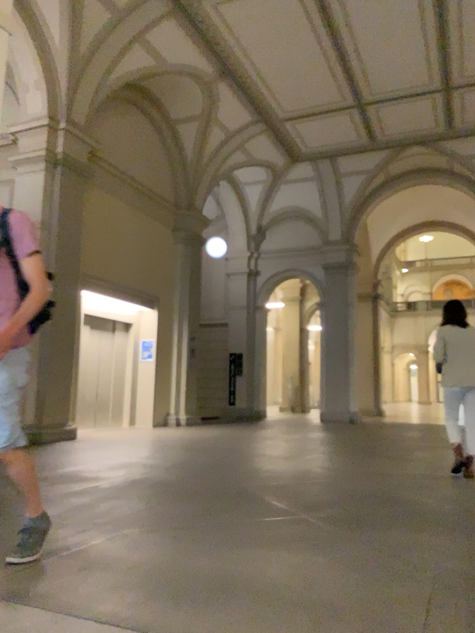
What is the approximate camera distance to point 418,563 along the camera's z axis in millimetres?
2445

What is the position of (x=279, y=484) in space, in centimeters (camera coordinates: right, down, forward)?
(32, 134, 421)

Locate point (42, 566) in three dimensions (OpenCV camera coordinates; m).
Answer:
(-0.86, 1.10, 2.32)

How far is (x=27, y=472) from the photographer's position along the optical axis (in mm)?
2389

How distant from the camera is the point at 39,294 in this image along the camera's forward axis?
2.35 m

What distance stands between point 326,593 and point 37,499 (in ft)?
4.50

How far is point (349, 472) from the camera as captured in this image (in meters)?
4.75

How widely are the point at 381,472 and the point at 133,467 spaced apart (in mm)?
2217

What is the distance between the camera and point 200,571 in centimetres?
229

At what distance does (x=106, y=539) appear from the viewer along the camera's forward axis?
272cm

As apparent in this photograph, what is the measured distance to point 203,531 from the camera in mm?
2889

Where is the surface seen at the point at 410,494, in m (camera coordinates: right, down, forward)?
(1.27, 1.32, 3.92)

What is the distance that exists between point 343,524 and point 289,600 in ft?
3.89

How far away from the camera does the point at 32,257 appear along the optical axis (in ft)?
7.62

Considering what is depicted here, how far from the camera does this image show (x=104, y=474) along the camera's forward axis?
14.5ft
